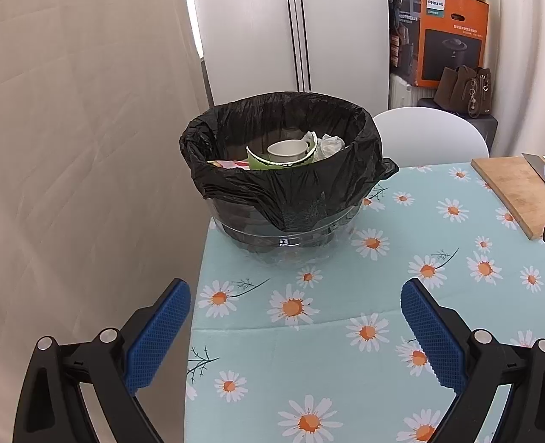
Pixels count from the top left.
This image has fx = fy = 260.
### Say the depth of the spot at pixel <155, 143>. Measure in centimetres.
67.1 centimetres

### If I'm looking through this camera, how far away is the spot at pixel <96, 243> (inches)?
16.0 inches

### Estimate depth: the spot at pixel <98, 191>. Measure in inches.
16.8 inches

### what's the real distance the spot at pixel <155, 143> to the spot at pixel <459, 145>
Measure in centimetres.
83.5 centimetres

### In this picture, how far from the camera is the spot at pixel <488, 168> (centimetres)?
44.0 centimetres

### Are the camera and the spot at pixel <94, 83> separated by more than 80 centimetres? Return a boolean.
false

